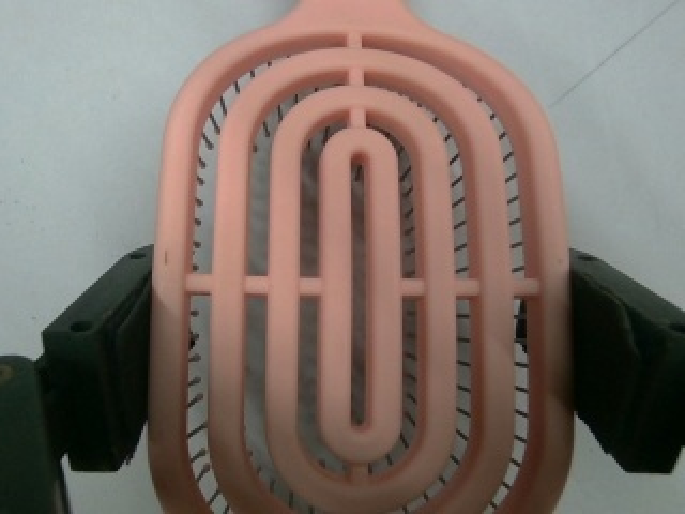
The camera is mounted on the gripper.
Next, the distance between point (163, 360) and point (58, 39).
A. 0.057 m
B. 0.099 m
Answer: B
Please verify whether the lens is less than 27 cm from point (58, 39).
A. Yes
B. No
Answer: A
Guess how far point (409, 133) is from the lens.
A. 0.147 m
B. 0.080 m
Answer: B
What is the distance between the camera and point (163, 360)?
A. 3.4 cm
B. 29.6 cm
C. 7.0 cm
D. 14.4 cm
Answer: C
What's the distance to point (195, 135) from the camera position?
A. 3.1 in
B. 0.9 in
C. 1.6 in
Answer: A
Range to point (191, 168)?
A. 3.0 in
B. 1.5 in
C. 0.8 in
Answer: A
